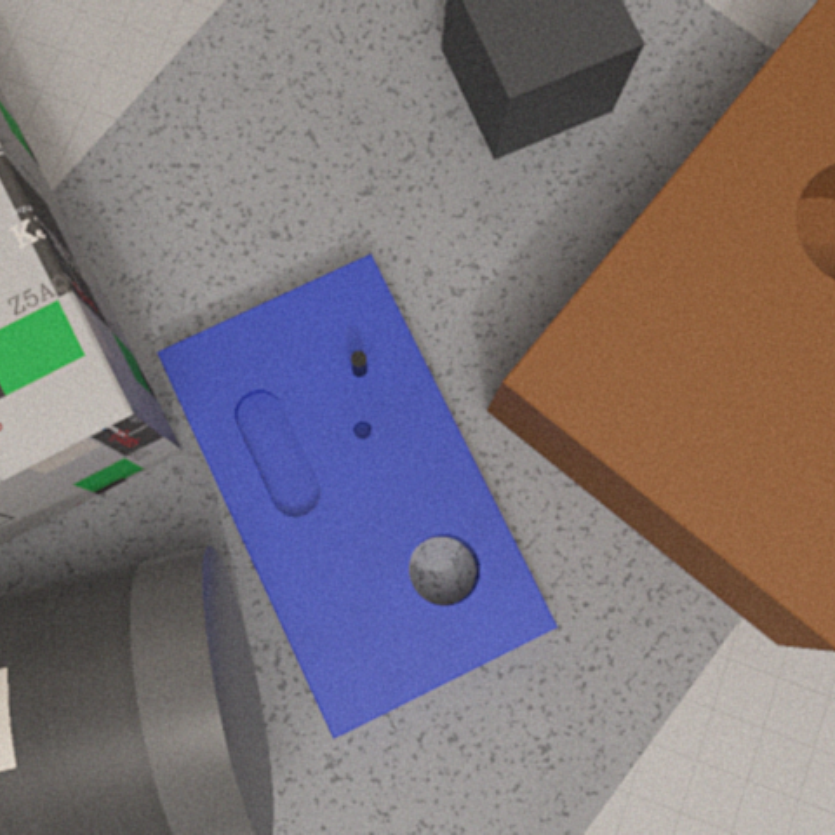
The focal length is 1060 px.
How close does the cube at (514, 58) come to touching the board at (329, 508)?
5 cm
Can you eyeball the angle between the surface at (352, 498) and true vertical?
90 degrees
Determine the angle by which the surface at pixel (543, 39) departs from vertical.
90 degrees
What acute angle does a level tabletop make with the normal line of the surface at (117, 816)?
61 degrees
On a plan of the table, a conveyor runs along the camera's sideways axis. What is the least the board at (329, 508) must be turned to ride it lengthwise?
64 degrees
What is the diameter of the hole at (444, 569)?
2 cm
